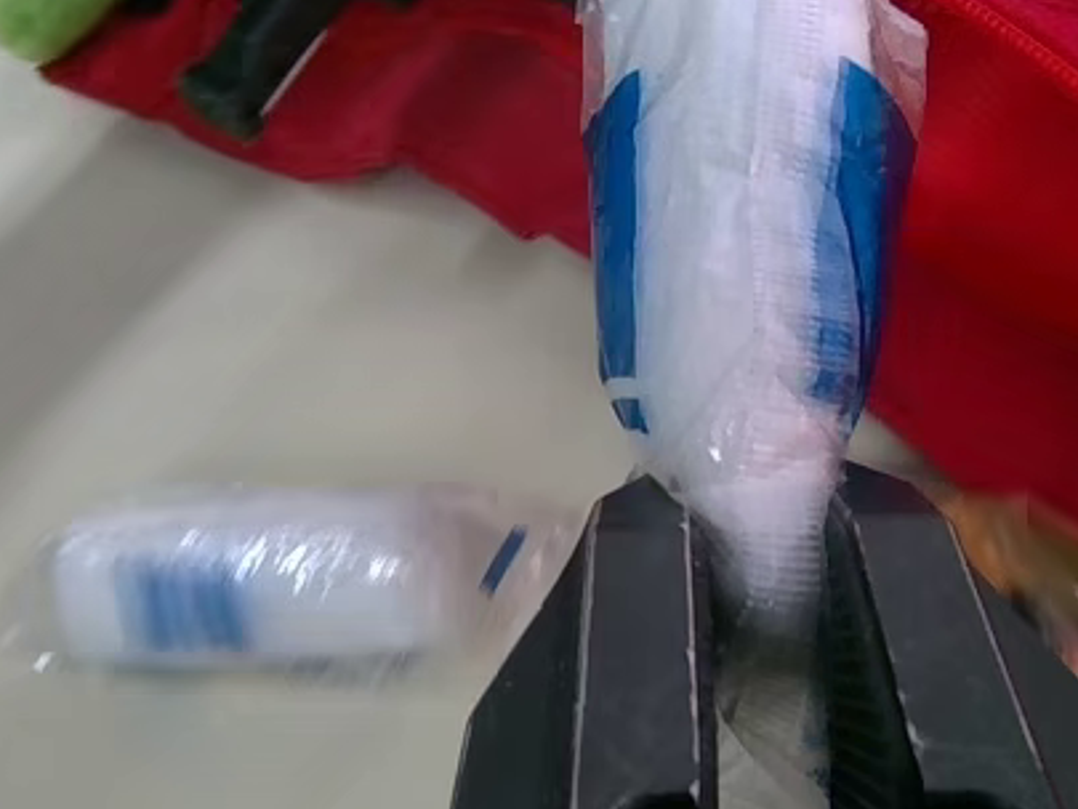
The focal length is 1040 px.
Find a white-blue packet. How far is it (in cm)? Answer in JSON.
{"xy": [743, 200], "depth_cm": 9.1}
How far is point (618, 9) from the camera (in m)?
0.109
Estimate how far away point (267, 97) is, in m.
0.167
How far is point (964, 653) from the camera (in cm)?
6.5
